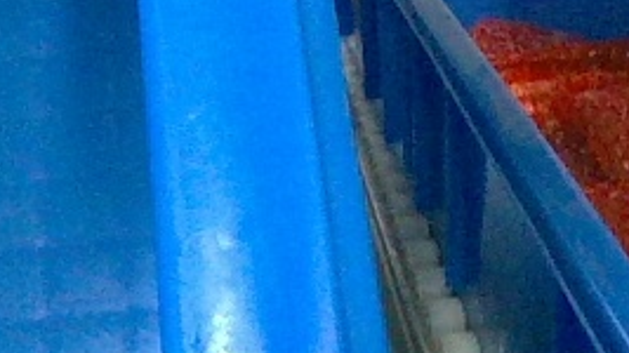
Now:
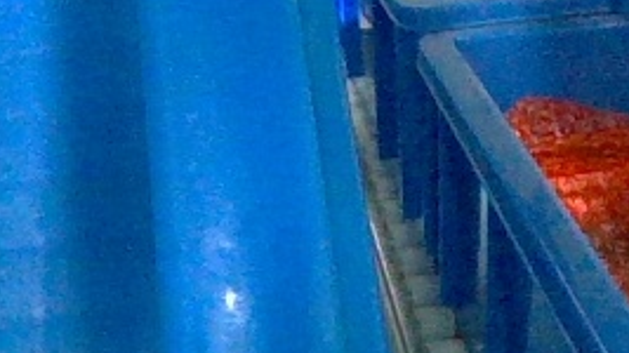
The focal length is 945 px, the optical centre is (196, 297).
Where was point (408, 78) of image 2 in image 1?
[387, 10]
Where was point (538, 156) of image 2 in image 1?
[497, 68]
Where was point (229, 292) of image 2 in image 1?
moved
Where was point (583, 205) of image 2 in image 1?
[531, 106]
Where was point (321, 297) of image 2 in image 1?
moved
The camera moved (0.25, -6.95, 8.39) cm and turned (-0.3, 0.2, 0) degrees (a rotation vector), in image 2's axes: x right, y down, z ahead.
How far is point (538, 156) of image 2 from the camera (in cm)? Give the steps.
Match in image 1: (497, 68)
Lens distortion: small
With the camera's turn undone = (497, 68) rotated by (0.3, -0.2, 0) degrees = (494, 63)
Parallax in y = 63 - 156 = -93 px
Pixels from centre = 63 - 297 = -234 px
Depth = (focal length * move down - pixels from centre * move ahead) / parallax = (945 * (-6.95) - (-234) * 8.39) / (-93) = (-6567.75 - (-1963.26)) / (-93) = -4604.49 / (-93) = 49.5 cm
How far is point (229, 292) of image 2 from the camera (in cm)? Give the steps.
Match in image 1: it moved, so can't triangulate
Estimated depth ~ 7.7 cm
